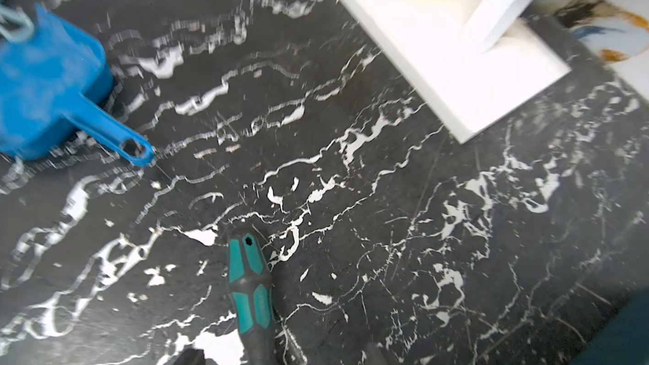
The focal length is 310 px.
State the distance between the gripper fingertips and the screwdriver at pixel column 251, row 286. 0.107 m.
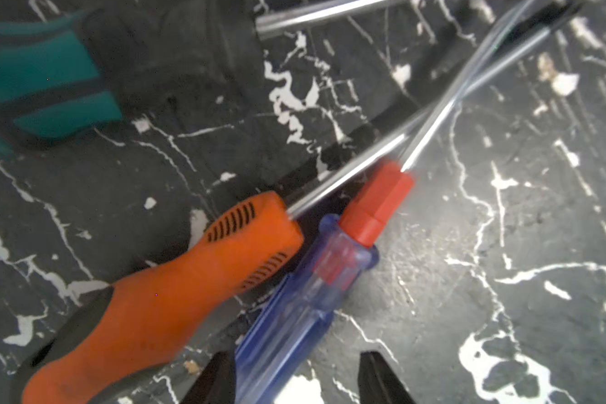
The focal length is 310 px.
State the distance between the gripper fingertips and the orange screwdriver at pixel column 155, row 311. 0.046 m.
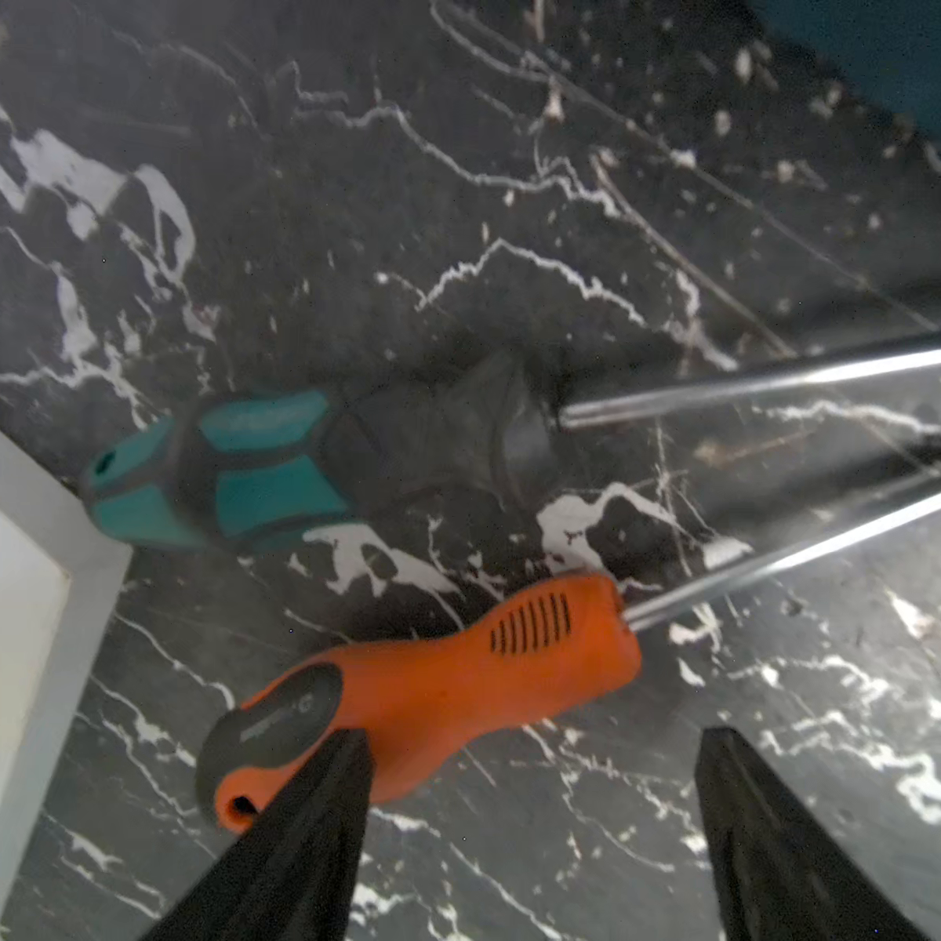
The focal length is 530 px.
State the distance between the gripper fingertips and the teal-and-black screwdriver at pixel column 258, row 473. 0.068 m.
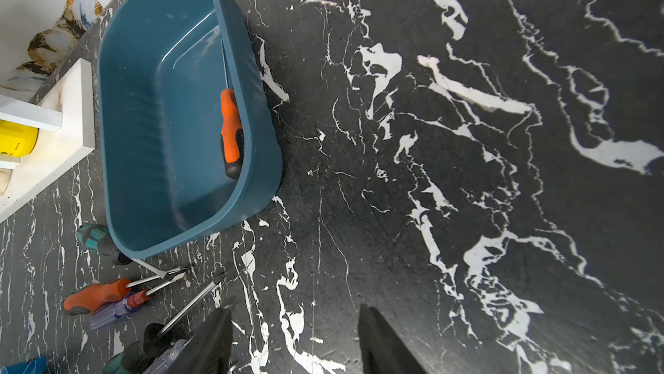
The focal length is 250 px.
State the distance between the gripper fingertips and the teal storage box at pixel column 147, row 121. 0.281 m.
